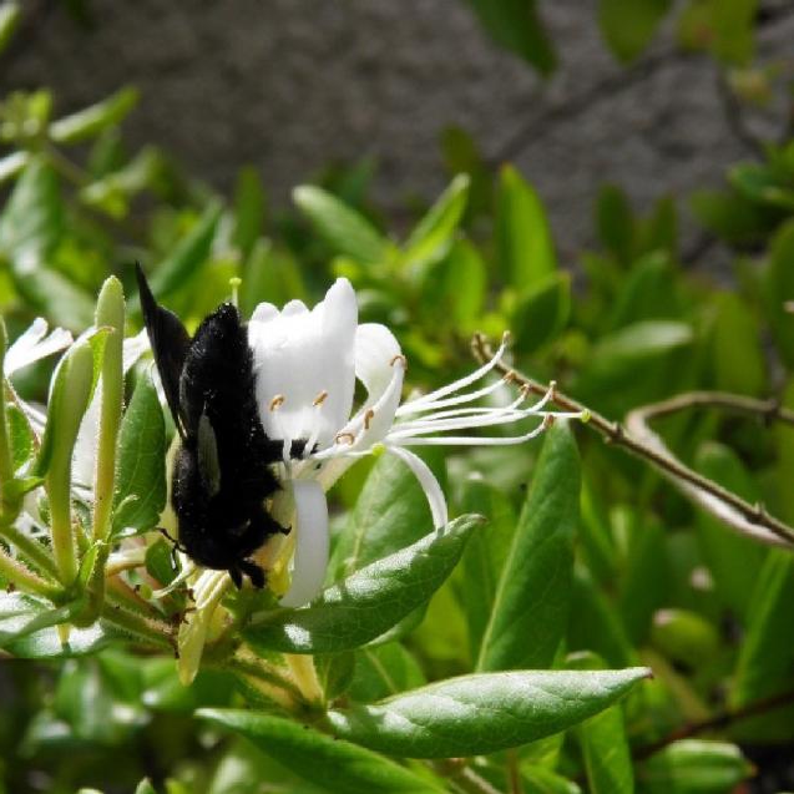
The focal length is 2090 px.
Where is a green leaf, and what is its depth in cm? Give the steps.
Location: (483, 712)
Edges: (338, 734), (650, 672)
Apparent size = √((650 - 338)² + (734 - 672)²) = 318 px
Physical size ≈ 2.7 cm
Distance = focal length · physical size / apparent size = 2090 · 2.7 / 318 = 17.7 cm
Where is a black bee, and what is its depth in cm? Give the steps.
Location: (216, 439)
Edges: (138, 267), (241, 583)
Apparent size = √((241 - 138)² + (583 - 267)²) = 332 px
Physical size ≈ 2.8 cm
Distance = focal length · physical size / apparent size = 2090 · 2.8 / 332 = 17.6 cm
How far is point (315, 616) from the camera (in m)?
0.180
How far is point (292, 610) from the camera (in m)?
0.182
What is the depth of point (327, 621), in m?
0.179
